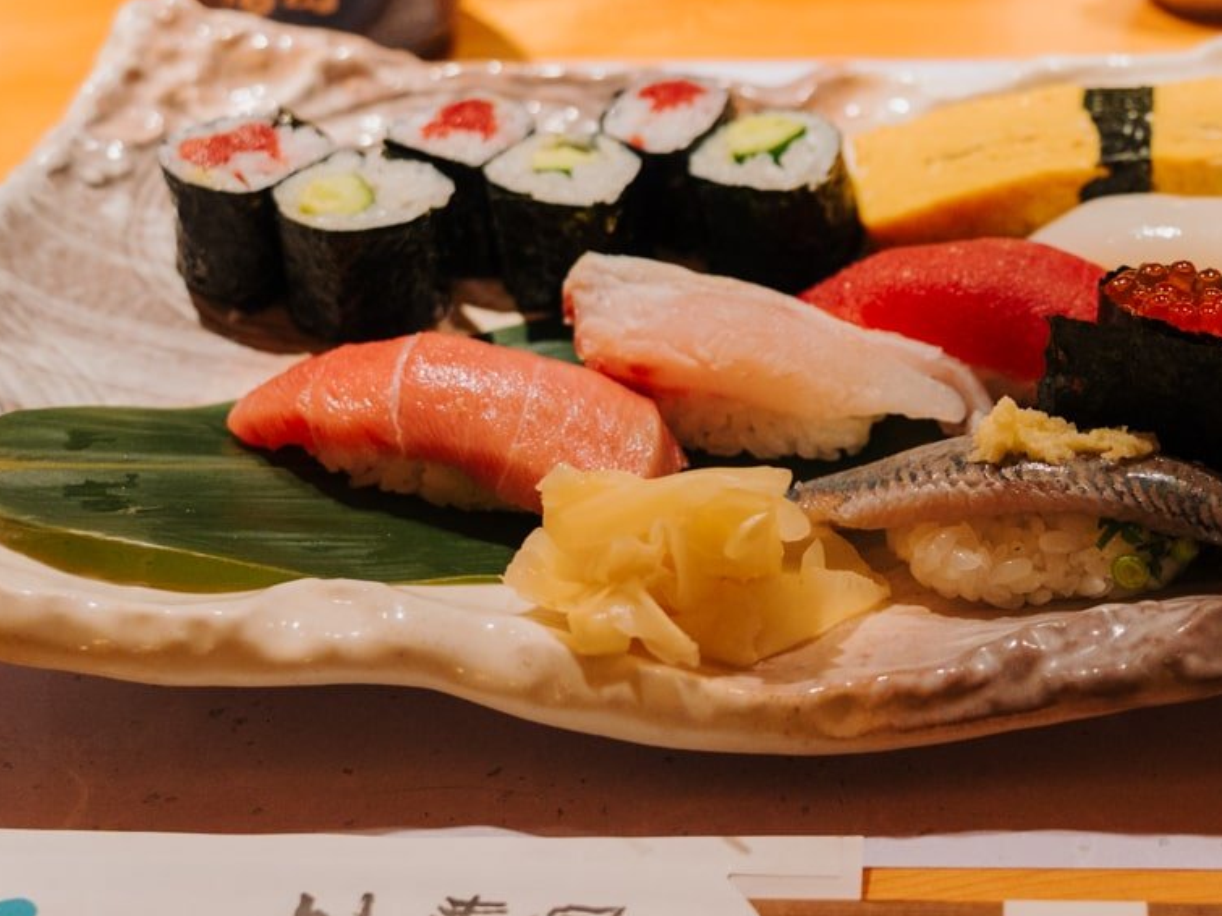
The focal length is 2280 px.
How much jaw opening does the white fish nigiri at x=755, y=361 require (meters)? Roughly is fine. My estimate is 0.03 m.
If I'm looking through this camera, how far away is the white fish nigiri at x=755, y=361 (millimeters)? I'd say 373 mm.
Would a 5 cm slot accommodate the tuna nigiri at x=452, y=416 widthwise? Yes
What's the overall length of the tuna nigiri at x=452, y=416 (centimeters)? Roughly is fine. I make the tuna nigiri at x=452, y=416 about 7 cm.
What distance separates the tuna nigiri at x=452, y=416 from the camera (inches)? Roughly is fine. The camera is 14 in from the tuna nigiri at x=452, y=416.
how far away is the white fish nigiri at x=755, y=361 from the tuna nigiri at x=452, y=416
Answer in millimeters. Close to 50 mm.
